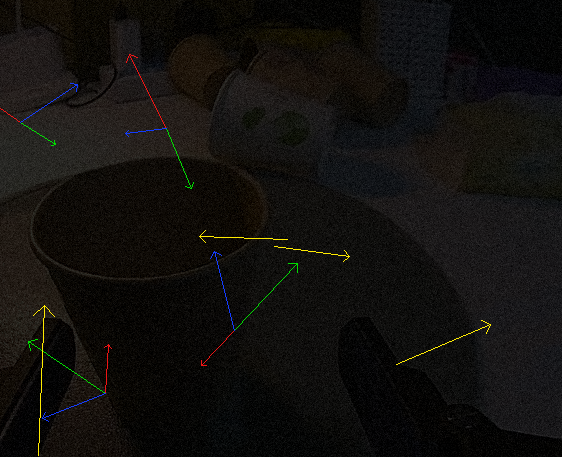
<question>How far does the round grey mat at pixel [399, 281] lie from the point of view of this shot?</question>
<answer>around 24.3 centimetres</answer>
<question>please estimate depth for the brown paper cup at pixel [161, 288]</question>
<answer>around 10.6 centimetres</answer>
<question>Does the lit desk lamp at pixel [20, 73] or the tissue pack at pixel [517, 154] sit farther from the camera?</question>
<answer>the lit desk lamp</answer>
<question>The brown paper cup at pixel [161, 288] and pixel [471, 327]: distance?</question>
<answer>around 17.3 centimetres</answer>
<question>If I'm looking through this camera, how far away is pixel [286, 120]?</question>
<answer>around 31.1 centimetres</answer>
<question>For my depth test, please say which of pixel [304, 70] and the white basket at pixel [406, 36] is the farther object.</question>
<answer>the white basket at pixel [406, 36]</answer>
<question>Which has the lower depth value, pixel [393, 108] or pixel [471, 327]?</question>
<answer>pixel [471, 327]</answer>
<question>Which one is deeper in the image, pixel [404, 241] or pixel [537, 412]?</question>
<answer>pixel [404, 241]</answer>
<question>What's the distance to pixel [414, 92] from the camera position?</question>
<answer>around 51.8 centimetres</answer>
